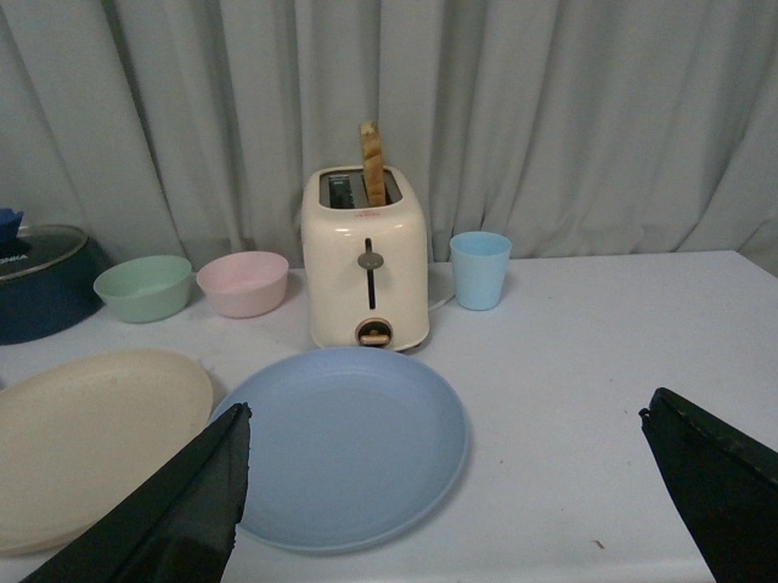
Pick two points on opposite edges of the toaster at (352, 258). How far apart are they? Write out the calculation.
Physical size ≈ 12.3 cm
Edges: (304, 260), (426, 257)
Size in the image = √((426 - 304)² + (260 - 257)²) = 122 px
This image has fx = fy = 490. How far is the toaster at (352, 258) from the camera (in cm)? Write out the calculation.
Distance = focal length · physical size / size in the image = 490 · 12.3 / 122 = 49.4 cm
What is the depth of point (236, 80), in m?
0.566
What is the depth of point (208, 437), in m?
0.084
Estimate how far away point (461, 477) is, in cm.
39.9
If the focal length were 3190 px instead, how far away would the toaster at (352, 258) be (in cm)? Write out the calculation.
Distance = focal length · physical size / size in the image = 3190 · 12.3 / 122 = 321.6 cm
